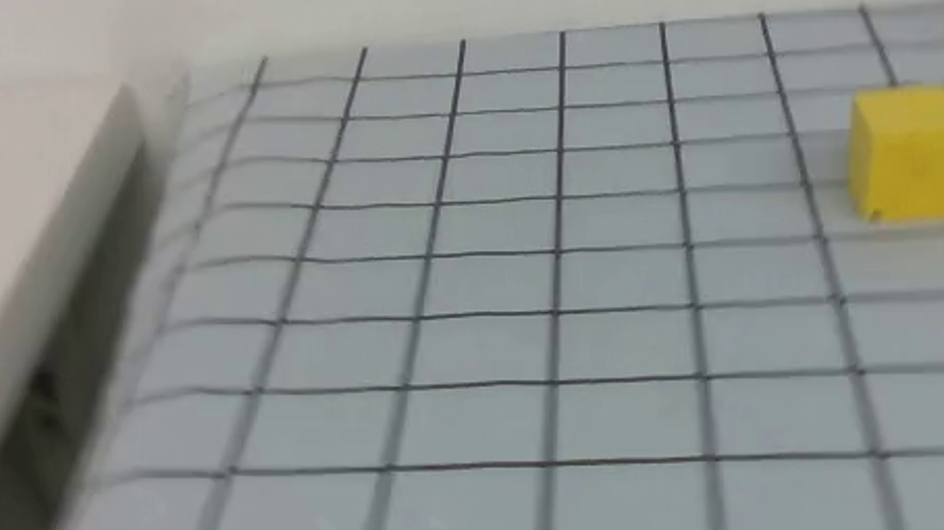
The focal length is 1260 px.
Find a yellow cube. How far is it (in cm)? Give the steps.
Location: (909, 150)
Opposite edges: (909, 86), (909, 221)
Apparent size = 221 - 86 = 135 px
Physical size ≈ 4.9 cm
Distance = focal length · physical size / apparent size = 1260 · 4.9 / 135 = 45.7 cm
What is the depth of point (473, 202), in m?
0.496
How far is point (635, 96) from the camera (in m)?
0.562
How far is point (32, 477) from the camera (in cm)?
62.2
